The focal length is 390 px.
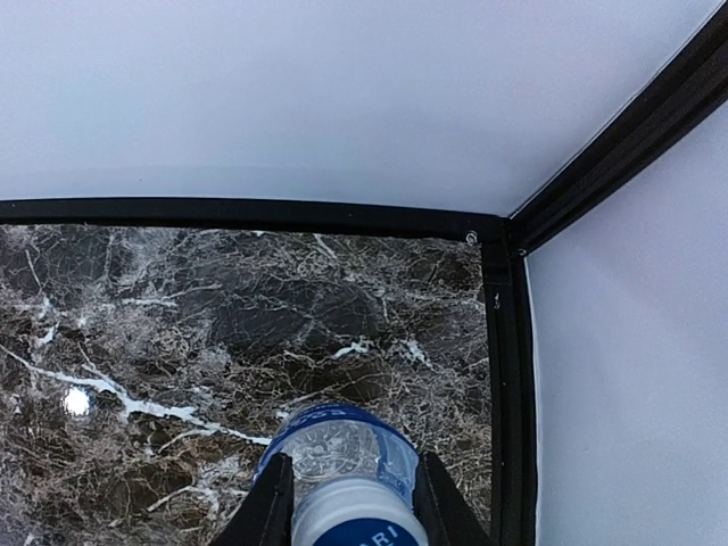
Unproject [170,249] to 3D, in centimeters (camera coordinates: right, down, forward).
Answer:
(-14.7, -1.9, 29.0)

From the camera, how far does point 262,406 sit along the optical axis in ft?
0.864

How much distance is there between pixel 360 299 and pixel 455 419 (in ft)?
0.391

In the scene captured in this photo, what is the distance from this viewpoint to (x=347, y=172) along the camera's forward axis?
0.292 meters

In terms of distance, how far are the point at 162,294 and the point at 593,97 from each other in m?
0.337

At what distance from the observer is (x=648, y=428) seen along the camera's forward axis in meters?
0.199

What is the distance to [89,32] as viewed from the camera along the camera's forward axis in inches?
5.81

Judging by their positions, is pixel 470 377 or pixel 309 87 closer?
pixel 309 87

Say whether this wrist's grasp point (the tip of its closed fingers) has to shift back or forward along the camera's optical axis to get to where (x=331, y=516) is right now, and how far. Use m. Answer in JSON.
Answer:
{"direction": "back", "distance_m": 0.024}

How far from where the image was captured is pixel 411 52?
0.601 ft

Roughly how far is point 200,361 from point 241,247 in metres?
0.094

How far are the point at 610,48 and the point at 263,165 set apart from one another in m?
0.247

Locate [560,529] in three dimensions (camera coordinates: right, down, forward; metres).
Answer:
(0.183, 0.226, 0.260)

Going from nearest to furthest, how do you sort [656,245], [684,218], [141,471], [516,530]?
1. [684,218]
2. [656,245]
3. [141,471]
4. [516,530]

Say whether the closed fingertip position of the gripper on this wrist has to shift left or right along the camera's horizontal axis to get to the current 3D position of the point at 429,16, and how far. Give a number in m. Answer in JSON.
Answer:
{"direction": "right", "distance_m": 0.037}

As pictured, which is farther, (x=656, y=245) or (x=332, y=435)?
(x=656, y=245)

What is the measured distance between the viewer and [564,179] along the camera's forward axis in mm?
277

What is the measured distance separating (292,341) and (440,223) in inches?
6.67

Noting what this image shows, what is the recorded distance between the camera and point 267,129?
24.2 centimetres

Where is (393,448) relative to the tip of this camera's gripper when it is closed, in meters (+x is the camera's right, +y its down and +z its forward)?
(0.012, 0.001, 0.017)

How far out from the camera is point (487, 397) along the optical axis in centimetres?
28.7

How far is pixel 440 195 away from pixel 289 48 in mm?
190

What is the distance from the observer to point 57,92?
0.182m

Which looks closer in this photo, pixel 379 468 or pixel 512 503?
pixel 379 468

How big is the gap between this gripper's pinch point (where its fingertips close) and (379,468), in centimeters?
1.3

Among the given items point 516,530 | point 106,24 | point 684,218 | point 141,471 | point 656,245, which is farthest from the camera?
point 516,530

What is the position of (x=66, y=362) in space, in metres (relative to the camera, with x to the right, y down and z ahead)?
(-0.229, 0.071, 0.248)
